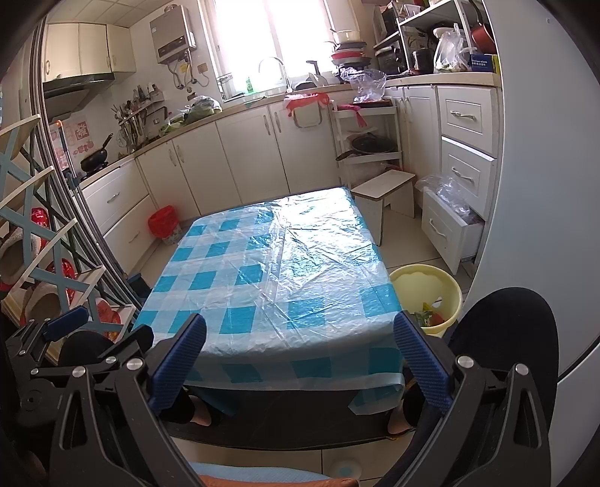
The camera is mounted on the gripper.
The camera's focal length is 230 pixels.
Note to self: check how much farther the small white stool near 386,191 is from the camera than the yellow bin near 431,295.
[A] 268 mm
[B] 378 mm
B
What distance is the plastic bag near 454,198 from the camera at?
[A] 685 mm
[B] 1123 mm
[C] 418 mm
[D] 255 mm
A
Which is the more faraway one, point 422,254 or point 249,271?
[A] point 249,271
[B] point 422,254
B
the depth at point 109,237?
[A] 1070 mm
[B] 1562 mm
A
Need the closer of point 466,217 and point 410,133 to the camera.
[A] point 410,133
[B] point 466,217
B
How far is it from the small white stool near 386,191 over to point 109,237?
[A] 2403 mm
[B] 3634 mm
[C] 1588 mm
C
